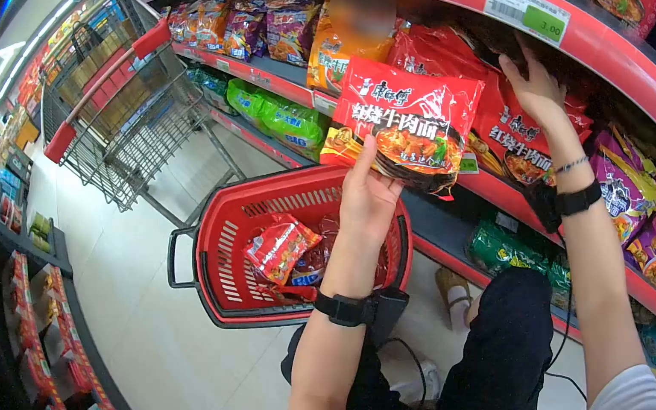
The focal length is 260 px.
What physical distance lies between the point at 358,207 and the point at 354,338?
0.522 feet

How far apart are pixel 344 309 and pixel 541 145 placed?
34.2 centimetres

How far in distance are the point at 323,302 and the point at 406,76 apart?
285 millimetres

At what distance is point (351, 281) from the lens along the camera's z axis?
28.8 centimetres

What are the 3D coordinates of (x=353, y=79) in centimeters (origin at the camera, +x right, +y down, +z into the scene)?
(2.9, -15.9, 30.7)

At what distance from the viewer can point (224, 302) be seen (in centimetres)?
52.0

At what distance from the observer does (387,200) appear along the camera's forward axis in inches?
13.13

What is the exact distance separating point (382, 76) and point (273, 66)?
0.372 m

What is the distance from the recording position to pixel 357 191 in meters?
0.295

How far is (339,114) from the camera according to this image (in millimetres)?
331

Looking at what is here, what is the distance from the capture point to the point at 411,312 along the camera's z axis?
707 millimetres

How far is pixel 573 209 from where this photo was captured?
19.5 cm

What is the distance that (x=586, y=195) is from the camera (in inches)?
6.80

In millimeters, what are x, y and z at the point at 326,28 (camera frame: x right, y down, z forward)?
(-14, -334, 419)

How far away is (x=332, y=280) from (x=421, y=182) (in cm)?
15.4

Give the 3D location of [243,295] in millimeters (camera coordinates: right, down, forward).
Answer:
(-214, 223, 604)

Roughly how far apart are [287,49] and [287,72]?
57 millimetres

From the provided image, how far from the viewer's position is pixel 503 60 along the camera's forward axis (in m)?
0.243
